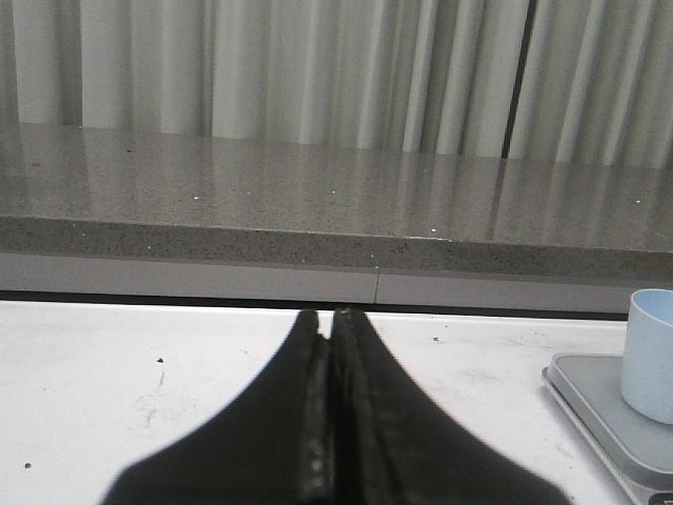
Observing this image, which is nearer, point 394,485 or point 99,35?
point 394,485

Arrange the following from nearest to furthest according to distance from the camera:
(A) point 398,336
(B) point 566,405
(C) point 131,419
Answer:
(C) point 131,419, (B) point 566,405, (A) point 398,336

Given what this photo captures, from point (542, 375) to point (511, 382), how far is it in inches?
1.20

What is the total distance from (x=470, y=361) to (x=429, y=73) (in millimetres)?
820

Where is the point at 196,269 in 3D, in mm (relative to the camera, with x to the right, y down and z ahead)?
(-157, 45, 576)

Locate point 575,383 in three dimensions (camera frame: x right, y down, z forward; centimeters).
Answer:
(19.7, 12.7, 43.0)

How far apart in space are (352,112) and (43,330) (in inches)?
32.51

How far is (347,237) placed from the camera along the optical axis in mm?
572

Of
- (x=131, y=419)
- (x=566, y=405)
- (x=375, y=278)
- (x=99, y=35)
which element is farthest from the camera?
(x=99, y=35)

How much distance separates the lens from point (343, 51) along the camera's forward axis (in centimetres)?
115.3

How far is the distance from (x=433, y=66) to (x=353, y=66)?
0.603ft

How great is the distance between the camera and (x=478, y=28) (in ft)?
3.749

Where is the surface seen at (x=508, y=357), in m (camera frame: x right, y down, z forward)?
(0.176, 0.132, 0.534)

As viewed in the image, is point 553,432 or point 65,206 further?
point 65,206

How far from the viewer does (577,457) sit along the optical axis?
39.9 cm

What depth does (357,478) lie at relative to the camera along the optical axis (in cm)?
7.2

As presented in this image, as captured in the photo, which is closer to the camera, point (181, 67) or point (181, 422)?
point (181, 422)

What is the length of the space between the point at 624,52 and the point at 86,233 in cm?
118.6

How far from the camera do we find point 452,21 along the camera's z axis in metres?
1.141

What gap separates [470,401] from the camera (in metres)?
0.456

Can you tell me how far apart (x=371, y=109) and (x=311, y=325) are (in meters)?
1.083

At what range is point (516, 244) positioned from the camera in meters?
0.589

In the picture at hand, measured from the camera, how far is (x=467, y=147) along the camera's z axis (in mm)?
1240
